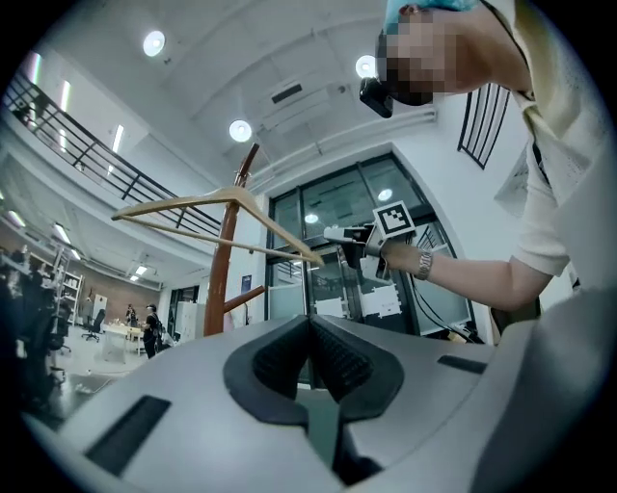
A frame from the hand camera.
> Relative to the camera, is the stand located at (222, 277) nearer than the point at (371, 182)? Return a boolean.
True
